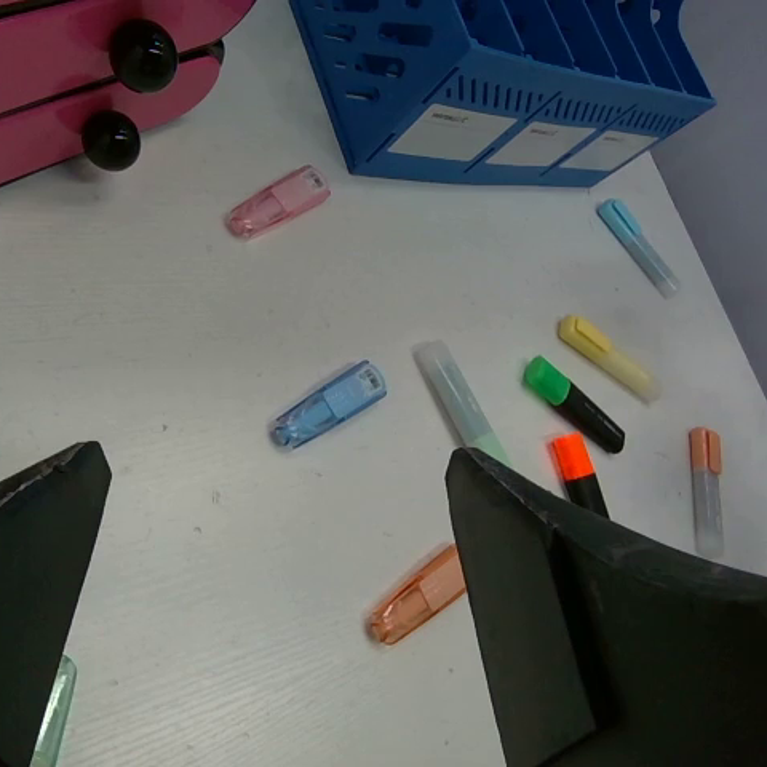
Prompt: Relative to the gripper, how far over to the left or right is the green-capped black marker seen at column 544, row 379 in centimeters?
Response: right 19.2 centimetres

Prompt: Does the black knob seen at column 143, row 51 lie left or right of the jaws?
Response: left

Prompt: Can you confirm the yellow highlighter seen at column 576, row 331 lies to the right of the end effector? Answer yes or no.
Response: yes

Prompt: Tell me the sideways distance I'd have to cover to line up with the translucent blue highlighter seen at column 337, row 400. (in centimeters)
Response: right 2.9 centimetres

